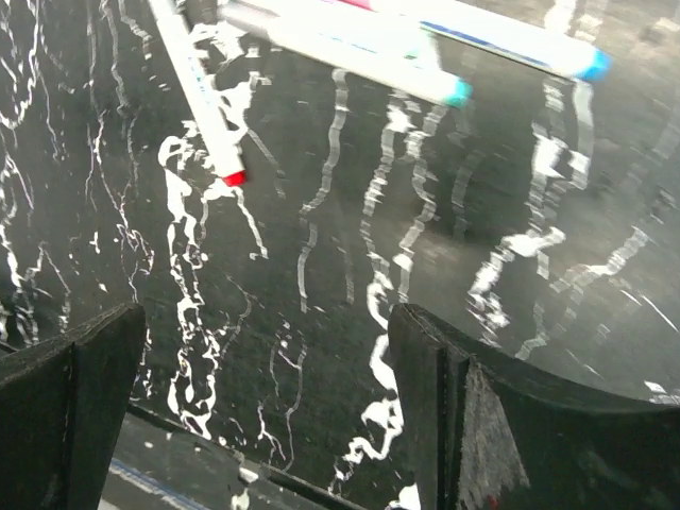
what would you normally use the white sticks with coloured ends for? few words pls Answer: Writing or drawing
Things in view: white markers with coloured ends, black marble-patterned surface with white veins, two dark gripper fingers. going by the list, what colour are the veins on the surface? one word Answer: White
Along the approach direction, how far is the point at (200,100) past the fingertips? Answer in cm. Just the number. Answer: 14.5
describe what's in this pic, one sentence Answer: Two dark gripper fingers reach over a black marble-patterned surface with white veins, where several white markers with coloured ends are lying.
